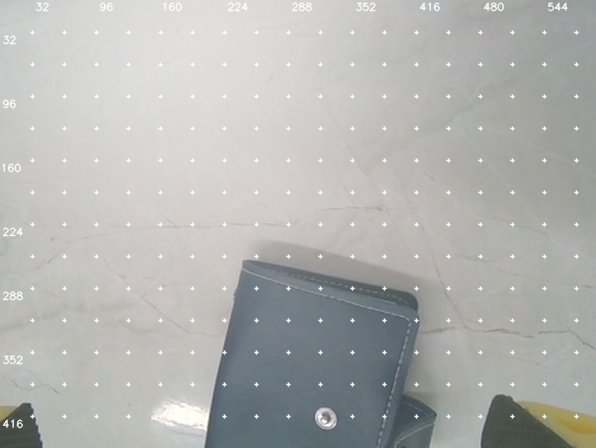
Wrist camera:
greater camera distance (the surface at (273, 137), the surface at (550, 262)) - the surface at (273, 137)
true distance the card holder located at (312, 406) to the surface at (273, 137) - 116 mm
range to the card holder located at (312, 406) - 202 mm
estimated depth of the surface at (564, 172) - 194 mm
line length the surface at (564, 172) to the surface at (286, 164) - 108 mm
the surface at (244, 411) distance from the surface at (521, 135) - 156 mm
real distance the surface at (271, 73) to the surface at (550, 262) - 137 mm
